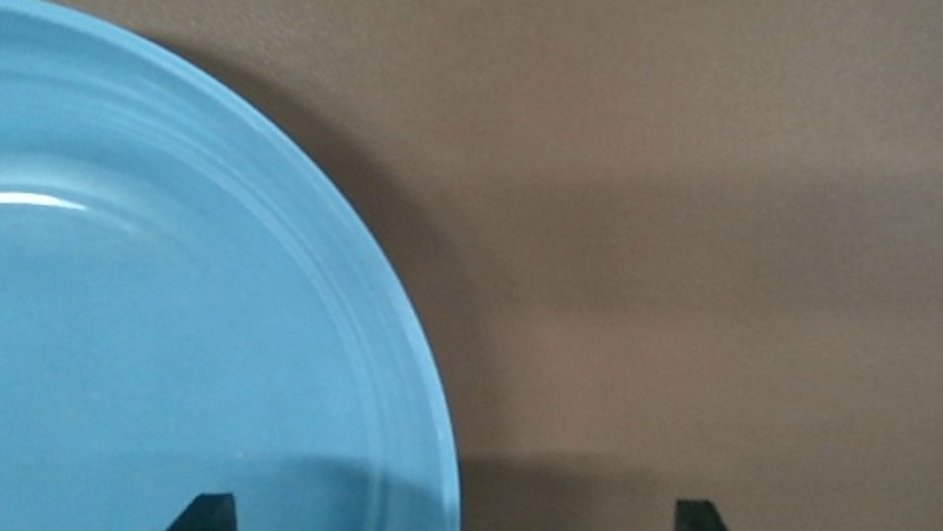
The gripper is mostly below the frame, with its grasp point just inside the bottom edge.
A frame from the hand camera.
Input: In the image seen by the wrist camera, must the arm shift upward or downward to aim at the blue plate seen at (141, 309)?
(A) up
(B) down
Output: A
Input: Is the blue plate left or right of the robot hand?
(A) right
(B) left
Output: B
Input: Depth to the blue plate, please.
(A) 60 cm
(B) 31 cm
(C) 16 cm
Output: C
